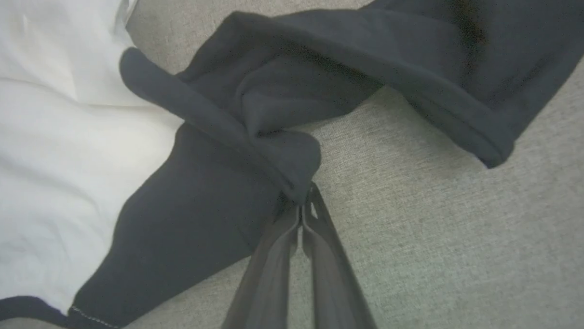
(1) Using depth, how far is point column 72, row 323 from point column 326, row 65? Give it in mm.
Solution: Somewhere around 220 millimetres.
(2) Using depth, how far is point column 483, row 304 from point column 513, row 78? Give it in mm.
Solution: Somewhere around 112 millimetres.
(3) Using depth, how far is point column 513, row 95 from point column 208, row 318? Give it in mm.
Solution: Somewhere around 201 millimetres.
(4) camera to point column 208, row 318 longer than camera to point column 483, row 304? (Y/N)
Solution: Y
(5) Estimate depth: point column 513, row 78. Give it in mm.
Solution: Looks like 111 millimetres.
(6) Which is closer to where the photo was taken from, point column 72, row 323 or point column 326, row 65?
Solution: I'd say point column 326, row 65.
